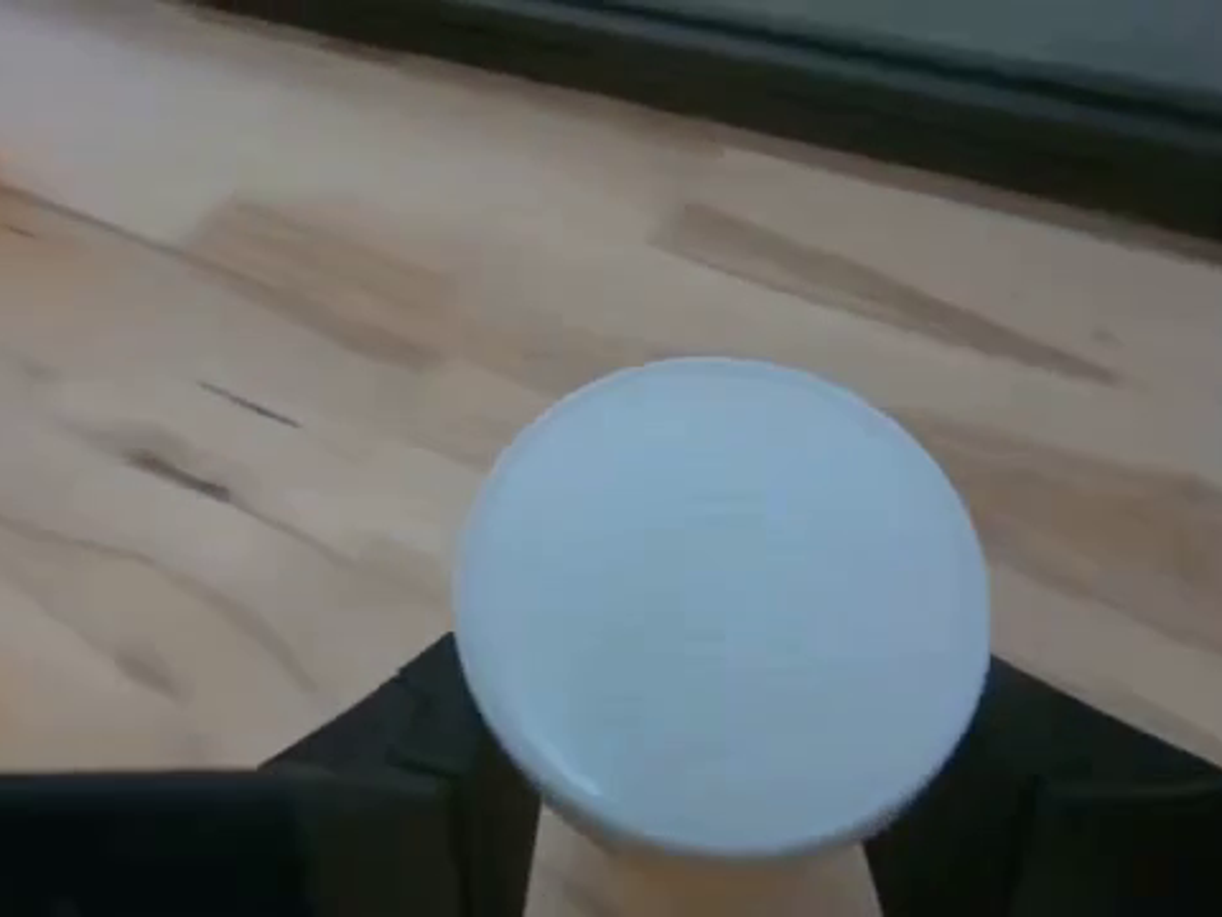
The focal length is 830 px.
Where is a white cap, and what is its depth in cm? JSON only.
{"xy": [724, 576], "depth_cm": 7.2}
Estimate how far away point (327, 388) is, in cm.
18.4
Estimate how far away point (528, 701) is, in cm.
6.7
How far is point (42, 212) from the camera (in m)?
0.234
